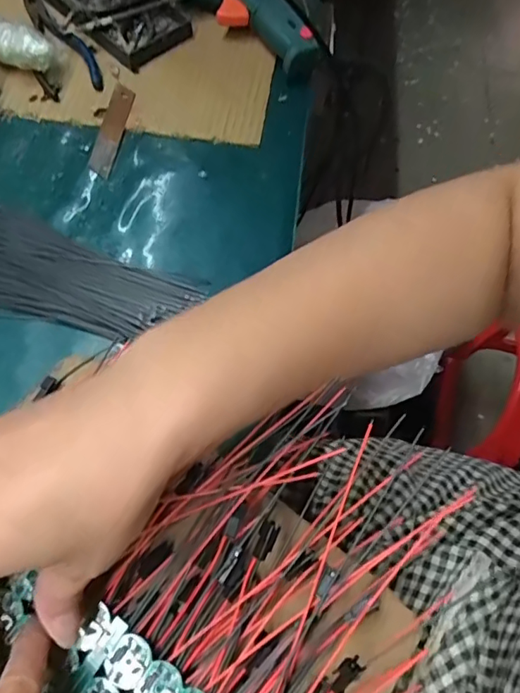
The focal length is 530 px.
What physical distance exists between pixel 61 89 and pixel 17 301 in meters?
0.21

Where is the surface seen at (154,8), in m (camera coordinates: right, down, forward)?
(-0.094, -0.302, 0.477)

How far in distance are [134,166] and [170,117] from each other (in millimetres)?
56

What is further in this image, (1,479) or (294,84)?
(294,84)

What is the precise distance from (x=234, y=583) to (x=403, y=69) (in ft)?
5.74

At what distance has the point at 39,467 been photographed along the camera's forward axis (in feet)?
0.64

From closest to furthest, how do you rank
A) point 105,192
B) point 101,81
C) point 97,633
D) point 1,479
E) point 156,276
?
1. point 1,479
2. point 97,633
3. point 156,276
4. point 105,192
5. point 101,81

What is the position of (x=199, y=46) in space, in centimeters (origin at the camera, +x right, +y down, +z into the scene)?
(-5.4, -26.8, 47.6)

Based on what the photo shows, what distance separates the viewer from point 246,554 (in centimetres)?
27.0

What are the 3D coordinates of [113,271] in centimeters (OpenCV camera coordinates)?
(-10.0, -5.1, 36.3)

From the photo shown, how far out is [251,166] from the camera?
1.387ft

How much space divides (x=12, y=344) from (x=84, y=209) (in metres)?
0.12

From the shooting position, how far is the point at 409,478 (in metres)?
0.42

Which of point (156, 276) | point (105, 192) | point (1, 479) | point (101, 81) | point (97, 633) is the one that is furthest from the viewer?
point (101, 81)

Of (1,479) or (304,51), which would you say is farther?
(304,51)

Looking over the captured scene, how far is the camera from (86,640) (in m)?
0.25

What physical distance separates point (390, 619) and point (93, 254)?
0.29 meters

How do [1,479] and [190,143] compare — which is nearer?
[1,479]

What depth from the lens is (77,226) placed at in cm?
38.7

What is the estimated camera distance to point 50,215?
1.280ft

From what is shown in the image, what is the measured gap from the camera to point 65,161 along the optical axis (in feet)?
1.36

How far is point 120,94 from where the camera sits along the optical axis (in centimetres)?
44.3

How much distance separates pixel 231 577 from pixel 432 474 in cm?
22.6
